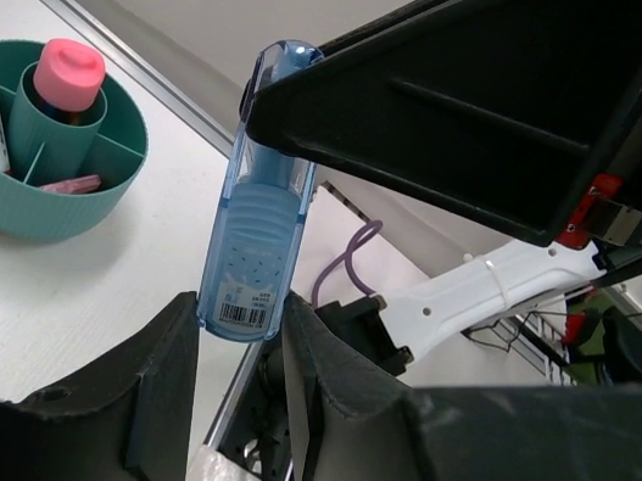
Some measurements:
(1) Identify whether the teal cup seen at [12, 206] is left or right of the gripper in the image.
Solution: left
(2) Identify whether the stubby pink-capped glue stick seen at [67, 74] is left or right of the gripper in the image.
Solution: left
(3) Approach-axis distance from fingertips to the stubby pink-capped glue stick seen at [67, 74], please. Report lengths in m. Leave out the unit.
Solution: 0.209
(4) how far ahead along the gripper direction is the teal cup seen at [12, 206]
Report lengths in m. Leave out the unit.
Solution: 0.161
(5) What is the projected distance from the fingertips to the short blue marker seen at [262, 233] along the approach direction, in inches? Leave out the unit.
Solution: 0.3
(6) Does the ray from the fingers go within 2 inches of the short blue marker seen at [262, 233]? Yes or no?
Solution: yes
